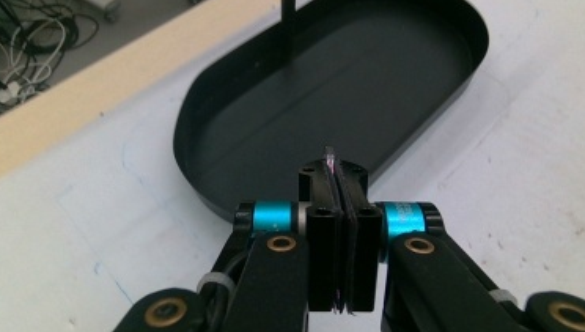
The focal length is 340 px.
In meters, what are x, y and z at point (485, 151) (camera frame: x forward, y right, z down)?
(0.268, 0.153, -0.011)

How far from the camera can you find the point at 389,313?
2.97 inches

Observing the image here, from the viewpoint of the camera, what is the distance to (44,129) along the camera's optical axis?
1.012ft

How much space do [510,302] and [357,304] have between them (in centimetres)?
3.4

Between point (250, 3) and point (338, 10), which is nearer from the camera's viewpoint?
point (338, 10)

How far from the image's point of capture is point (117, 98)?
1.060 ft

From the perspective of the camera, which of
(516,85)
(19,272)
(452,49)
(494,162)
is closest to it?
(19,272)

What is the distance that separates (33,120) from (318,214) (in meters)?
0.340

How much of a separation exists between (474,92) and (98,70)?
0.359 meters

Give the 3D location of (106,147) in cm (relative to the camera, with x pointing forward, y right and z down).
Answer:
(27.5, -14.9, -1.5)

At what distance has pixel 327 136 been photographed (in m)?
0.277

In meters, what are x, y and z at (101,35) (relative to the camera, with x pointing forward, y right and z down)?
(1.305, -0.723, -0.494)

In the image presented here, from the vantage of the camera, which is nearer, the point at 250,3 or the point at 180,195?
the point at 180,195

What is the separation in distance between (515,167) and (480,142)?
0.031 meters

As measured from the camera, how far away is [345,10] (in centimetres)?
34.7

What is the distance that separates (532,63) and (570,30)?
0.229 ft

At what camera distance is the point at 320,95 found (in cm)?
29.9

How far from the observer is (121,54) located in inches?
14.00

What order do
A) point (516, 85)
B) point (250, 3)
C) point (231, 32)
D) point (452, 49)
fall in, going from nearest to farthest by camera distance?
point (516, 85) < point (452, 49) < point (231, 32) < point (250, 3)

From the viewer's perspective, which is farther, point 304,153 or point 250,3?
point 250,3

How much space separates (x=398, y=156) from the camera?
0.262 metres

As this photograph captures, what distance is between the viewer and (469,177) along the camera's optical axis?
25.7 cm

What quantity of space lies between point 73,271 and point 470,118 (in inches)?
12.64
